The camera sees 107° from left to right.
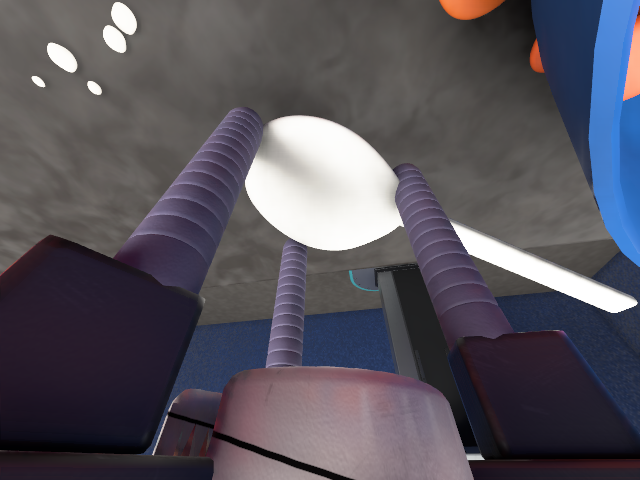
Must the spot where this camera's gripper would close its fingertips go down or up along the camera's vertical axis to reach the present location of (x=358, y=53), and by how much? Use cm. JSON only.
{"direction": "up", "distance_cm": 8.7}

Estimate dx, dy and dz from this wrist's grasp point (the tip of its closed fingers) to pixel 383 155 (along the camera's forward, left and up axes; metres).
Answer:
(0.060, -0.055, 0.040)

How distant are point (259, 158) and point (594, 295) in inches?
8.97

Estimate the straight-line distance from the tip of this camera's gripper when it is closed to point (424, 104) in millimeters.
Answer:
107

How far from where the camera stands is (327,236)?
135 mm

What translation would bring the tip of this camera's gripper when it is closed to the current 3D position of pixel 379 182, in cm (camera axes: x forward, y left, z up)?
(-2.8, -3.0, -0.5)

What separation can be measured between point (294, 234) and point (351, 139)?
0.205 feet

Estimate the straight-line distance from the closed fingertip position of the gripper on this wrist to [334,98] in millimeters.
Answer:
76

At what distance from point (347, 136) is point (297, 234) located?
61 millimetres

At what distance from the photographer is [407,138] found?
0.188 meters

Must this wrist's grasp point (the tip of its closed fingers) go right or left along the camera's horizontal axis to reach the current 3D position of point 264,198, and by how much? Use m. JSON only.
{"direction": "left", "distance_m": 0.027}

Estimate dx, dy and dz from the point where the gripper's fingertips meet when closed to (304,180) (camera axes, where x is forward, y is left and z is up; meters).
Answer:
(-0.027, 0.005, -0.003)

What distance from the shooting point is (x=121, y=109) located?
17.2 cm

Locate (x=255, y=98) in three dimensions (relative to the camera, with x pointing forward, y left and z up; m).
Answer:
(0.167, 0.046, 0.100)

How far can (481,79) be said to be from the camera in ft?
0.522

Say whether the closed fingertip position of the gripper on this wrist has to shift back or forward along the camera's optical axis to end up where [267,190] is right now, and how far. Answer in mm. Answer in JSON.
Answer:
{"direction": "back", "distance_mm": 17}

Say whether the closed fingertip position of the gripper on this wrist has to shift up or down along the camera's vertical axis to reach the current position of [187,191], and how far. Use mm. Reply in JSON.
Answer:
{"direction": "down", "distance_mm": 20}

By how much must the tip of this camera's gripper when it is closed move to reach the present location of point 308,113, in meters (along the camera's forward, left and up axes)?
(0.037, 0.007, 0.062)

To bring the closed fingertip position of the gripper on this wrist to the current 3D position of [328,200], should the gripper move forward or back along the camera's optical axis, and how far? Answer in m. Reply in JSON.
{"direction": "back", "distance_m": 0.022}

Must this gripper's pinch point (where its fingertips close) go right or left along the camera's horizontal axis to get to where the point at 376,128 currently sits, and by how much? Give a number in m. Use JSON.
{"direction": "right", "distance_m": 0.046}
